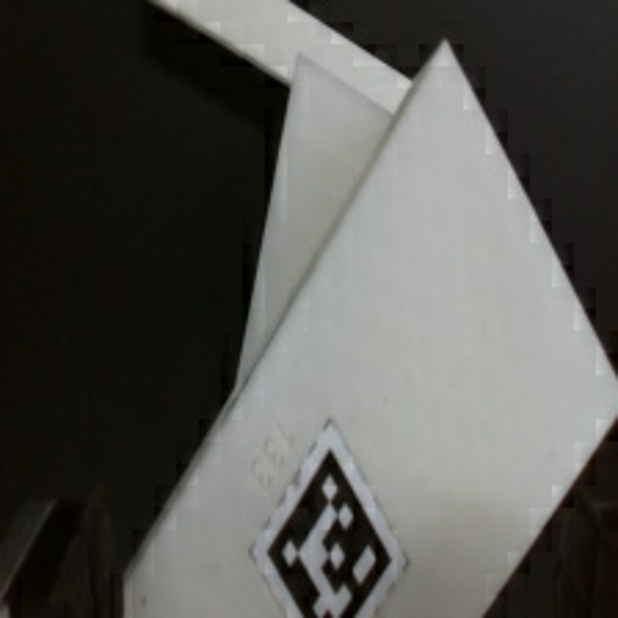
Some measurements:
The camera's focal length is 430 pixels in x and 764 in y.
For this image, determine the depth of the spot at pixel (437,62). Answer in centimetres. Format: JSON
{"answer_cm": 8.9}
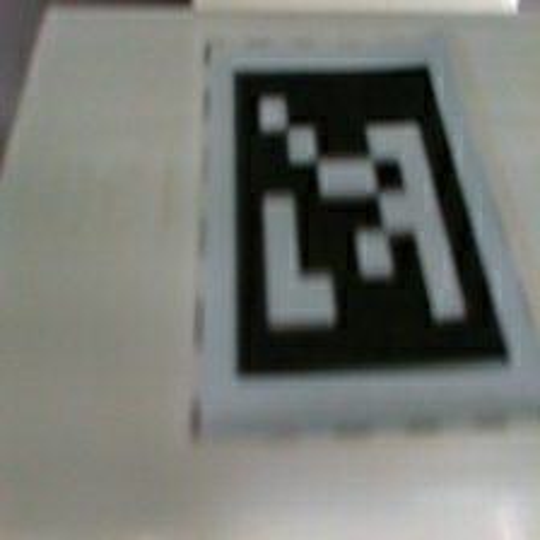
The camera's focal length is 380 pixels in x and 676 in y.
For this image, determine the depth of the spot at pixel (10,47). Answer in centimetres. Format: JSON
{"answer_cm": 19.9}
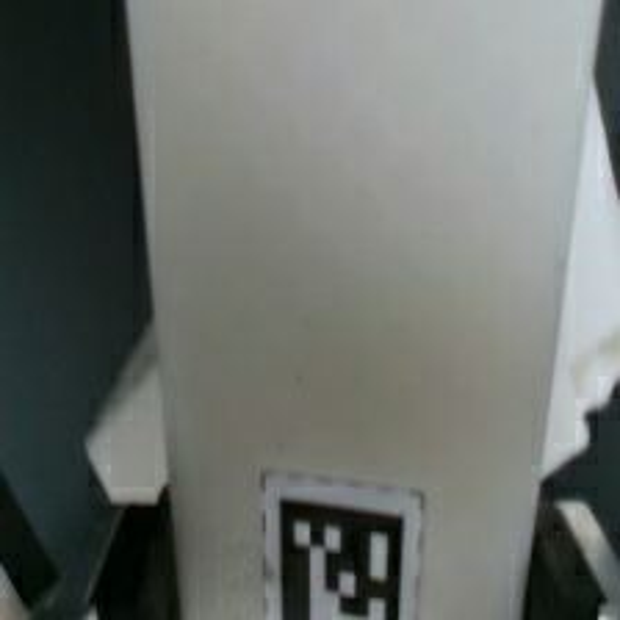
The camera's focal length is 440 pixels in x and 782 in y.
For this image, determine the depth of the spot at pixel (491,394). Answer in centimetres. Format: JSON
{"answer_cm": 6.9}
